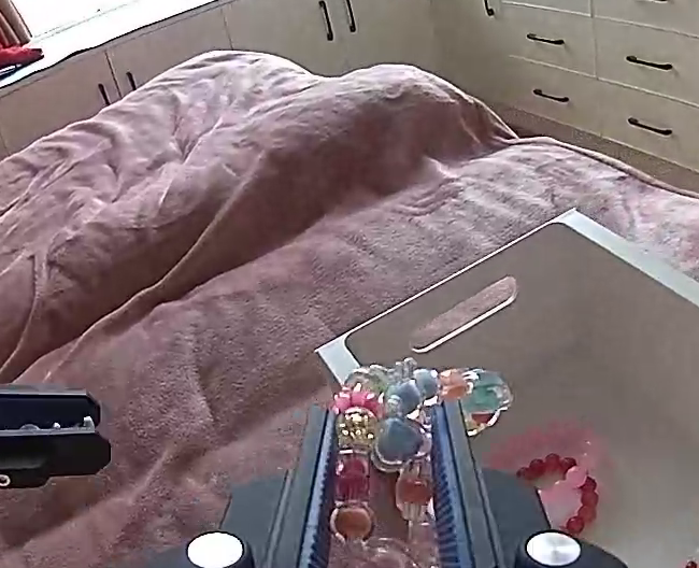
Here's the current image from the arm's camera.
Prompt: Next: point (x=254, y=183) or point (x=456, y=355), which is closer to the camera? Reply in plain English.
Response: That would be point (x=456, y=355).

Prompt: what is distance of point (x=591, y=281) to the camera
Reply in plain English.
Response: Close to 39cm.

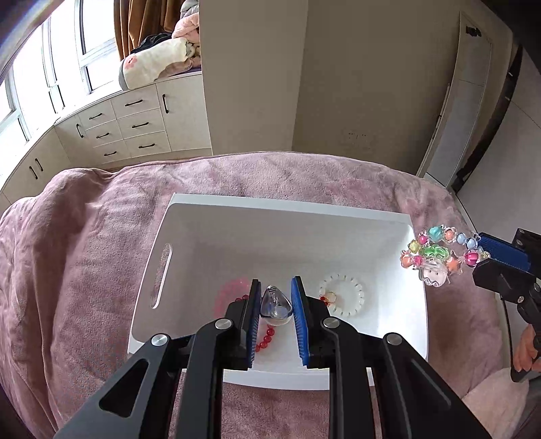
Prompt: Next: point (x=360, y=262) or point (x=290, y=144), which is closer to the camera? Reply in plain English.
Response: That would be point (x=360, y=262).

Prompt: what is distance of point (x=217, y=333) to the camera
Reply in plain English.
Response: Close to 7cm.

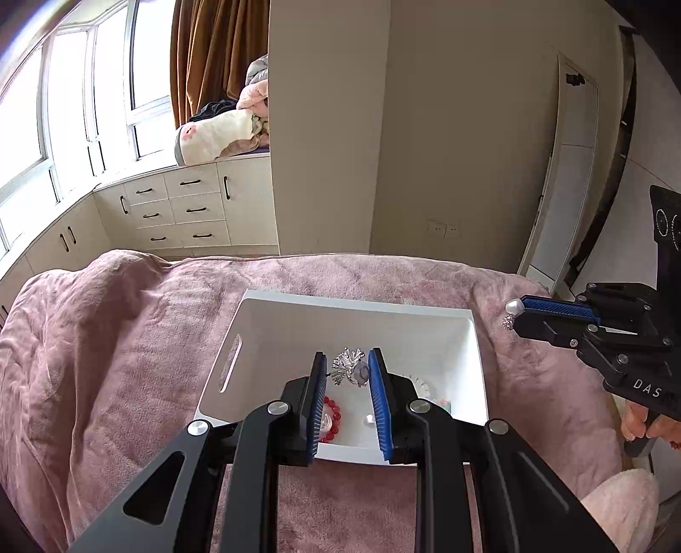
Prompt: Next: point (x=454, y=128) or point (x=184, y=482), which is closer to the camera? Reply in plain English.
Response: That would be point (x=184, y=482).

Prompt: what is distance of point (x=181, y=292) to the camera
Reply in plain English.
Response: Close to 44cm.

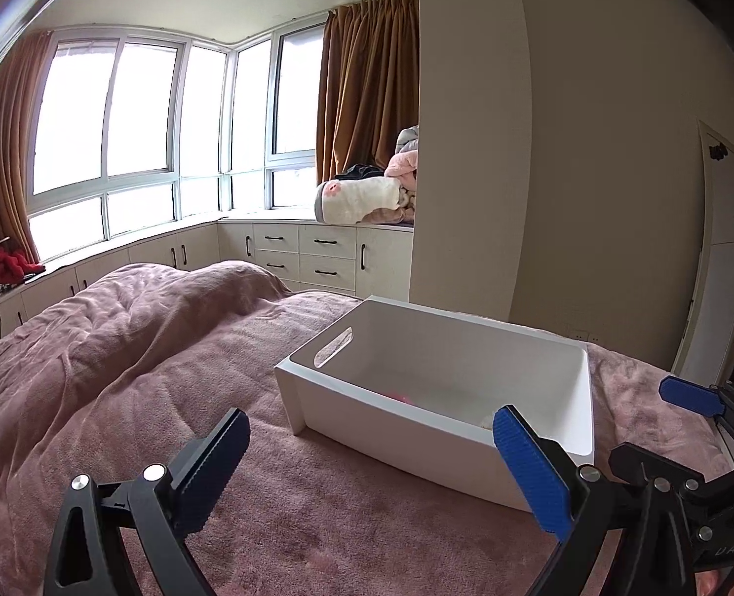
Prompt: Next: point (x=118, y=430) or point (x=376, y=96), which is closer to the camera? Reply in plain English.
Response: That would be point (x=118, y=430).

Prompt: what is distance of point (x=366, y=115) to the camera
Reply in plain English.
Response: Close to 170cm.

